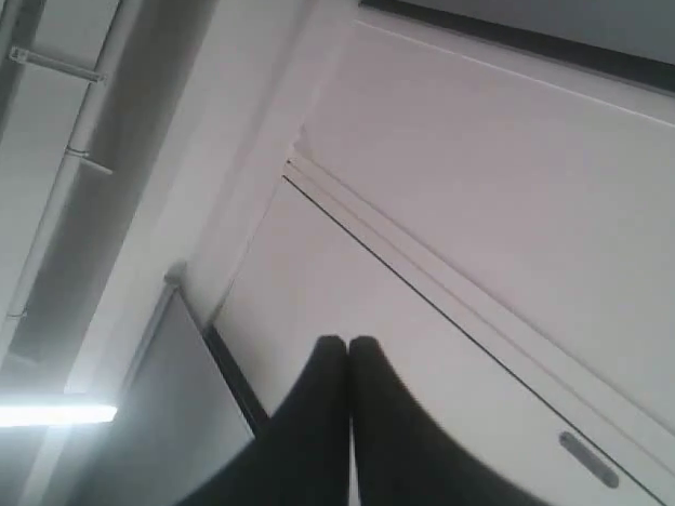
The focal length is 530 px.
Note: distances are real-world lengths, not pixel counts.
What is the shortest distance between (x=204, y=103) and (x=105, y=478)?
5.942ft

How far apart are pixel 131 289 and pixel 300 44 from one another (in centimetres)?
108.4

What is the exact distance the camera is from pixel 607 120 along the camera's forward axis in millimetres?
1123

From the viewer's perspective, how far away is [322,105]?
1.88 meters

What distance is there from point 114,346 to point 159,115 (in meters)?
1.02

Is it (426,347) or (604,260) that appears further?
(426,347)

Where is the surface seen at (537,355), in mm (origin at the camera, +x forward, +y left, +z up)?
(1166, -430, -220)

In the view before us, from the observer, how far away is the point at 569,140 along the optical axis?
1.18m

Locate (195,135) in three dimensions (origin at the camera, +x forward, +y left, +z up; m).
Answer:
(1.780, 0.477, 0.394)

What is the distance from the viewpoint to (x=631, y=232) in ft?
3.47

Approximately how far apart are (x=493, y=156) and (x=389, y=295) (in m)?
0.47

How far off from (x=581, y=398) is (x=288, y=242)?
110.1cm

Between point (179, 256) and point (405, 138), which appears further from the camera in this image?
point (179, 256)

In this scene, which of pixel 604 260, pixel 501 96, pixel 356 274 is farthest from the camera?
pixel 356 274

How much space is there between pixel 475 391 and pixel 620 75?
76.5 centimetres

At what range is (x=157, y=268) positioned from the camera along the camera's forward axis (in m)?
2.05

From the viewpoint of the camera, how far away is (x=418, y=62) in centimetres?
156.5

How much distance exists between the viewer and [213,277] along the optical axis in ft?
6.95

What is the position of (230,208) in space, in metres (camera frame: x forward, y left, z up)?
(2.022, 0.405, 0.171)

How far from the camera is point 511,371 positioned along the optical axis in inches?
47.51

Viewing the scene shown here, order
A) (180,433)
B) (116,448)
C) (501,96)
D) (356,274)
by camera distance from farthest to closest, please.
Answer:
(116,448)
(180,433)
(356,274)
(501,96)

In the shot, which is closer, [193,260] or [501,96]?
[501,96]

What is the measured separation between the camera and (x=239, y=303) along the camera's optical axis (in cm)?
208.7
